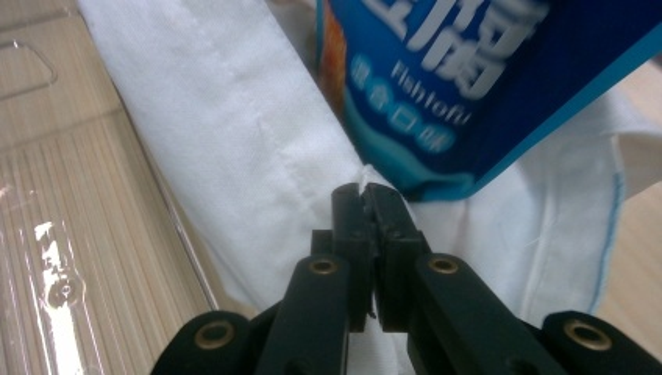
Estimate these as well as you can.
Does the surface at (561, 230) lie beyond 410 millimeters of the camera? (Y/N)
N.

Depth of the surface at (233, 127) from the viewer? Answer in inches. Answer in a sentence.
The distance from the camera to the surface at (233, 127) is 5.8 inches.

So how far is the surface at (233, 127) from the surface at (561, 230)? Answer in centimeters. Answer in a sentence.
The estimated distance from the surface at (561, 230) to the surface at (233, 127) is 21.4 centimeters.

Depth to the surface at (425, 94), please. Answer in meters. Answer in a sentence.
The surface at (425, 94) lies at roughly 0.137 meters from the camera.

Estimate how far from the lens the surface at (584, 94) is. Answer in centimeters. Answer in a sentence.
The surface at (584, 94) lies at roughly 10.0 centimeters from the camera.

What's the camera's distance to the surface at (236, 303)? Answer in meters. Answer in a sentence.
In this image, the depth of the surface at (236, 303) is roughly 0.197 meters.

